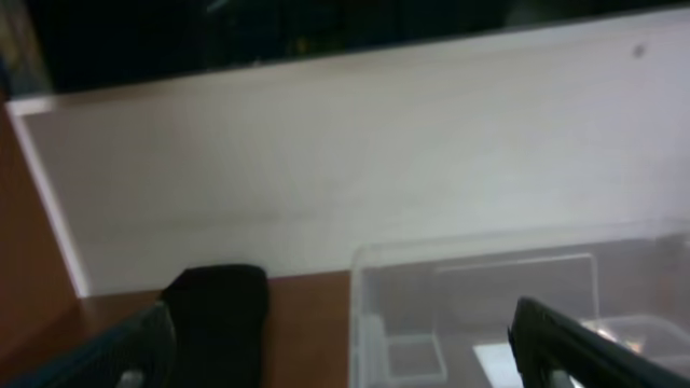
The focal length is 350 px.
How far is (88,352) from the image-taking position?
0.066 metres

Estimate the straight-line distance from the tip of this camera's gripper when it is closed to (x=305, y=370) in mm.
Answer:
381

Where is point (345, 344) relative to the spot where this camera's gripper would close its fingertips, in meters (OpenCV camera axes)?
(0.000, 0.166, 0.371)

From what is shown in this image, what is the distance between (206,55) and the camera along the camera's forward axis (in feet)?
2.117

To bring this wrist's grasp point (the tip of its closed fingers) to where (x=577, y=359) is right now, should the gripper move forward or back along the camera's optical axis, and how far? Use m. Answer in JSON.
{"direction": "back", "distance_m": 0.026}

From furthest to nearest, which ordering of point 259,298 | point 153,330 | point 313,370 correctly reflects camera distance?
point 259,298 > point 313,370 > point 153,330

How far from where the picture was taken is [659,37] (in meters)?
0.560

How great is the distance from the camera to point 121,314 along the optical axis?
0.609 metres

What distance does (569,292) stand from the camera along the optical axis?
0.432m

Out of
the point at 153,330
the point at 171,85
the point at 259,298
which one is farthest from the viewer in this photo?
the point at 171,85

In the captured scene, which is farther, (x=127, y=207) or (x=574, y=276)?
(x=127, y=207)

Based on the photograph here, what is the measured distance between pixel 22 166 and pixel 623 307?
94.8 cm

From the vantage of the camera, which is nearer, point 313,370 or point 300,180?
point 313,370

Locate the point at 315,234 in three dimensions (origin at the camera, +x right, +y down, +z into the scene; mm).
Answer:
(-58, 74, 657)

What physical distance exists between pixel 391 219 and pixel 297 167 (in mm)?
197

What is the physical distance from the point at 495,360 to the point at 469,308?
0.064 m

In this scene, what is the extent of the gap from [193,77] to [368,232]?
408 mm

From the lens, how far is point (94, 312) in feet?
2.062

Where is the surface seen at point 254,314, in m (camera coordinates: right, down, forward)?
(-0.131, 0.172, 0.503)

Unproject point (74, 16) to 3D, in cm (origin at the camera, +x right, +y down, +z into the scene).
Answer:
(-49.5, -32.6, 63.2)

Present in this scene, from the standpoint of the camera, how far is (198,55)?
25.41 inches

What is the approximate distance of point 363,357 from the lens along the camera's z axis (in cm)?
25.6

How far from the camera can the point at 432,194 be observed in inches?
24.92

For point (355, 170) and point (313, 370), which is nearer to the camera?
point (313, 370)

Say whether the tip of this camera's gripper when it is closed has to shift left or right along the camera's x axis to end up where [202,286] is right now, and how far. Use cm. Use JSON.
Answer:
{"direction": "left", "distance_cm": 22.5}

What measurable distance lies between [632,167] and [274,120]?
63.7 centimetres

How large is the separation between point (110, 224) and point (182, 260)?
14.9cm
